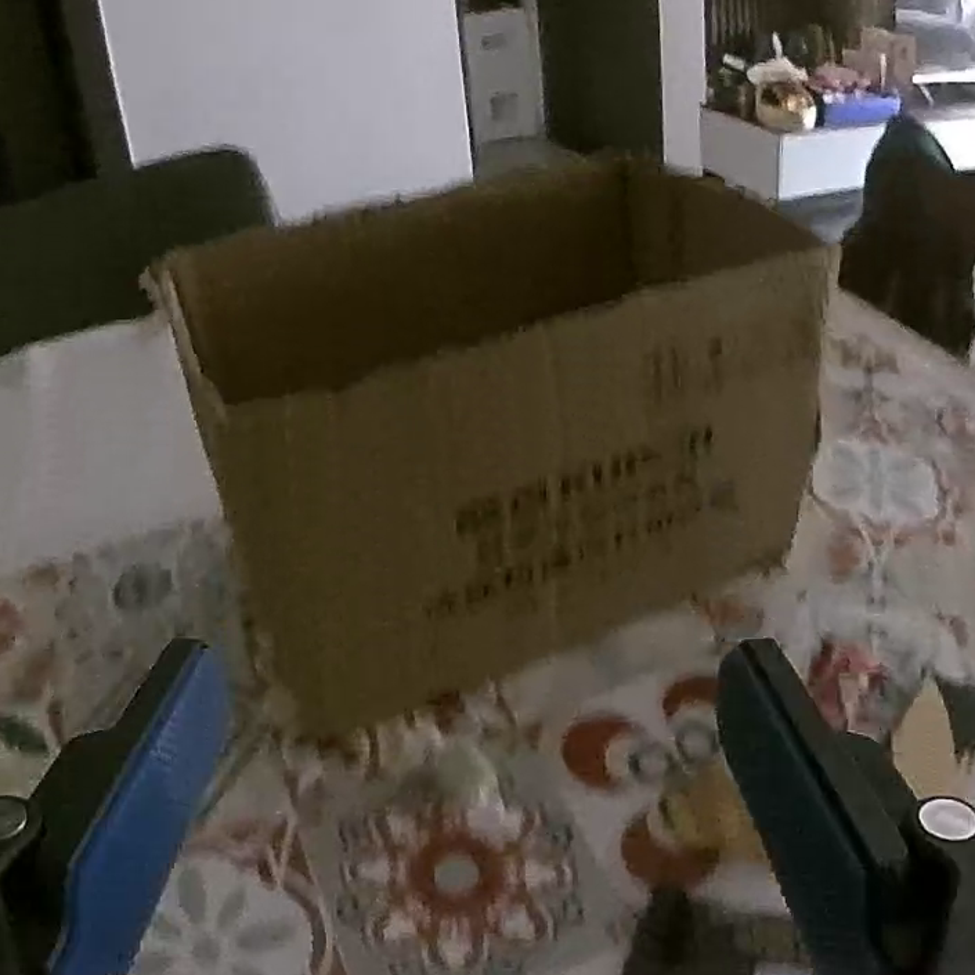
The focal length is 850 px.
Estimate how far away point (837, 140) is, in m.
2.236
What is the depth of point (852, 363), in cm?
50.3
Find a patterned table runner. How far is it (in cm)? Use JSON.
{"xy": [428, 876], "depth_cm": 26.1}
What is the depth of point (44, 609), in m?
0.385
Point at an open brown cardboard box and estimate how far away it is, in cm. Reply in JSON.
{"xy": [511, 446], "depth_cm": 26.6}
